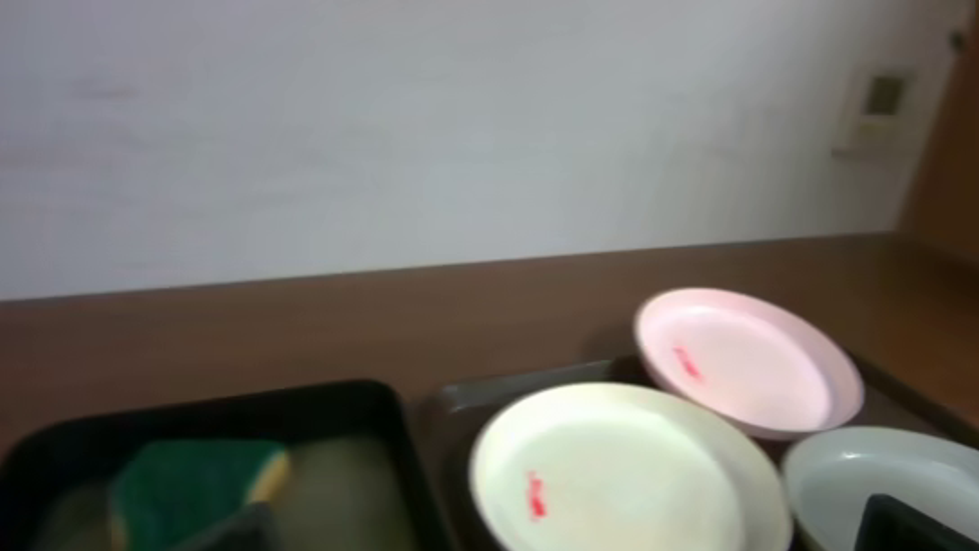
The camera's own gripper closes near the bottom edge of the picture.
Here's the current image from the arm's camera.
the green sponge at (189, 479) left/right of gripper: left
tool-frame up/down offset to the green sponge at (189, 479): down by 12.3 centimetres
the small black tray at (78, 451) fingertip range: 33.6 centimetres
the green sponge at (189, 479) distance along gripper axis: 15.3 centimetres
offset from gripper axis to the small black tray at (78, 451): left by 26.1 centimetres and down by 12.2 centimetres
